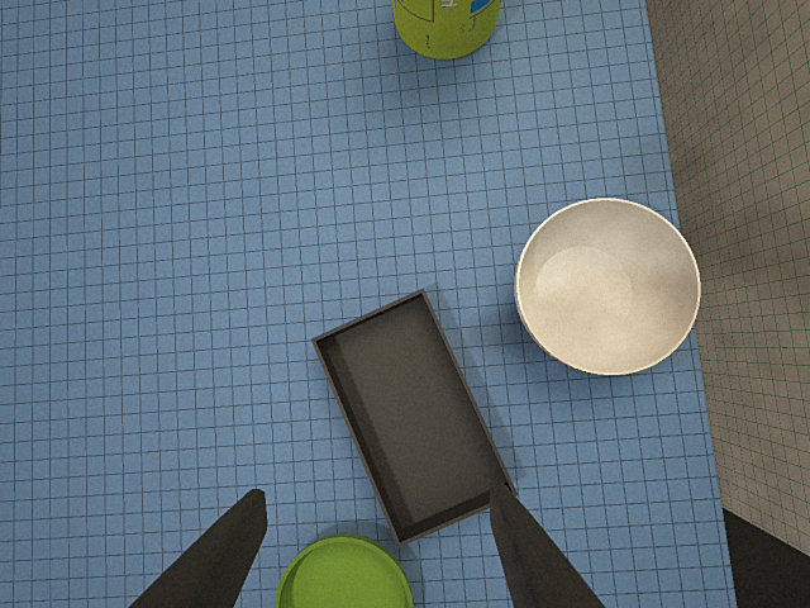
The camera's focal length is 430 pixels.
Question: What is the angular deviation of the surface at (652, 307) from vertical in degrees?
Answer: 38 degrees

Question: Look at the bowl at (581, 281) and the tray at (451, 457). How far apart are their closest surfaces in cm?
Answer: 4.5 cm

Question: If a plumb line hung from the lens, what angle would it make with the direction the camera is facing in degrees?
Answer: 7 degrees

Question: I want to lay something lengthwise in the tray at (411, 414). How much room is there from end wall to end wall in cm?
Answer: 13.0 cm

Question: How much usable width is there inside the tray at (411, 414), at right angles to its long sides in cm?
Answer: 7.3 cm

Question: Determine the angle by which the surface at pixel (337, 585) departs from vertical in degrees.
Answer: 90 degrees

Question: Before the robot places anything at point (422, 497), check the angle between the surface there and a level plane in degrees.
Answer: 0 degrees

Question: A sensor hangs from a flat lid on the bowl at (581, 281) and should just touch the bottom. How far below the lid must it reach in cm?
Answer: 3.9 cm

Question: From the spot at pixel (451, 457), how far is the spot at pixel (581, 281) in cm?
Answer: 14.2 cm

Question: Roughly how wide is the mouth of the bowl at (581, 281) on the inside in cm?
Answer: 9.7 cm

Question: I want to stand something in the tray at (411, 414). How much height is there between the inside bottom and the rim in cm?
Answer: 1.9 cm

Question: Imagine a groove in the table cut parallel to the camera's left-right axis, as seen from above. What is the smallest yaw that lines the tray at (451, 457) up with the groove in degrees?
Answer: 66 degrees

